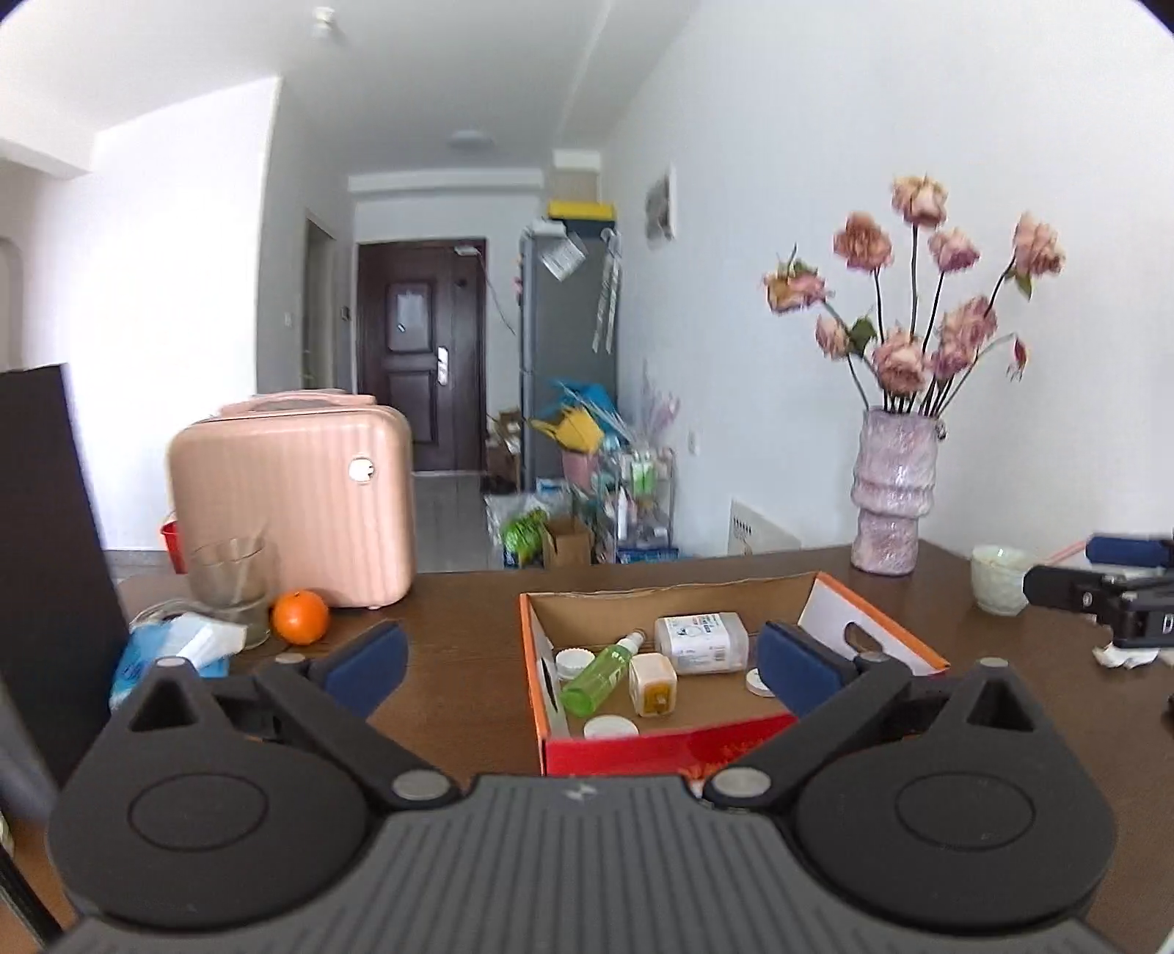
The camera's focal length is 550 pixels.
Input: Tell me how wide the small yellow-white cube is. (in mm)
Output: 40 mm
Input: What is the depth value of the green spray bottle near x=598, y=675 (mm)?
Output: 447 mm
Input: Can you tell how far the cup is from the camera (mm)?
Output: 547 mm
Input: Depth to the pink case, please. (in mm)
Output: 544 mm
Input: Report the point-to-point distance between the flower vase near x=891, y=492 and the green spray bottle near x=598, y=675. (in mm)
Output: 509 mm
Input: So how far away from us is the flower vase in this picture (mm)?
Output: 688 mm
